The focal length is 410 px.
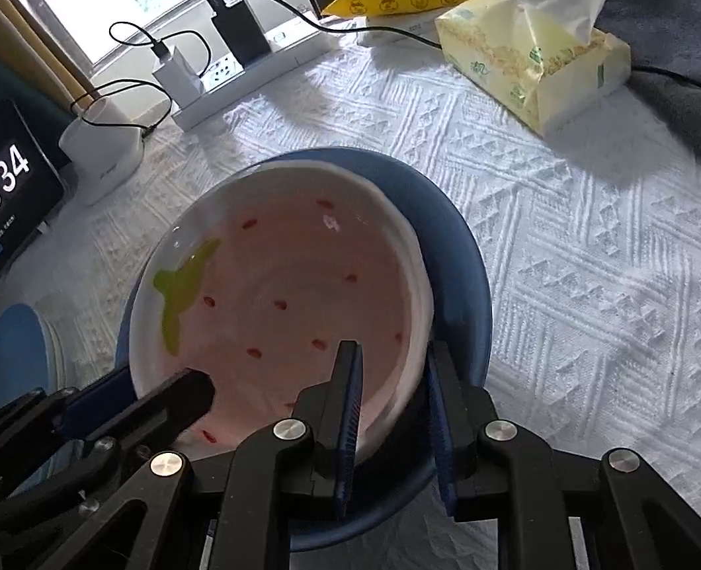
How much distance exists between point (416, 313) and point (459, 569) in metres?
0.136

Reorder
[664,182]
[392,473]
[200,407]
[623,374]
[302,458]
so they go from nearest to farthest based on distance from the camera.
[302,458], [392,473], [200,407], [623,374], [664,182]

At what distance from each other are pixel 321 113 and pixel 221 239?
20.5cm

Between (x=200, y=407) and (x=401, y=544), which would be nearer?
(x=200, y=407)

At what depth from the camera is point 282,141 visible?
327mm

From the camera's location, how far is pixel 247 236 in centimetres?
16.9

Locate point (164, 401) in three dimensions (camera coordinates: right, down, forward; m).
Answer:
(-0.063, 0.040, 0.125)

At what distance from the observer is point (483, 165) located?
0.795 feet

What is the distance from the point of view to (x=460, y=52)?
25.6 centimetres

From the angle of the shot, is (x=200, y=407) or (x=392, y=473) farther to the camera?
(x=200, y=407)

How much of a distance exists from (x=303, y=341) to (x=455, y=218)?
0.082 m

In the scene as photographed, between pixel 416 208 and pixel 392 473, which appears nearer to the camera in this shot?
pixel 392 473

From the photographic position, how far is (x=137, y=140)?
41.8cm

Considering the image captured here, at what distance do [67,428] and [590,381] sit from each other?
0.230m

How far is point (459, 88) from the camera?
0.919ft

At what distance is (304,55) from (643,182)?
337 mm

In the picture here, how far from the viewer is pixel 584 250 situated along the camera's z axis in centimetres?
19.3

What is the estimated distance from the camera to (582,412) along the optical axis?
162 mm

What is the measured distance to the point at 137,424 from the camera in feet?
0.387

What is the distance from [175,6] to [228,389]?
2058 millimetres

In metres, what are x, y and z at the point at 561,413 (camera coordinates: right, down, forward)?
(0.097, 0.063, 0.166)

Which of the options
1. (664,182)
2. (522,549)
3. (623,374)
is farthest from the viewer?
(664,182)

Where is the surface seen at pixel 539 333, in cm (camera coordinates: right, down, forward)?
(9.3, 2.6, 18.7)
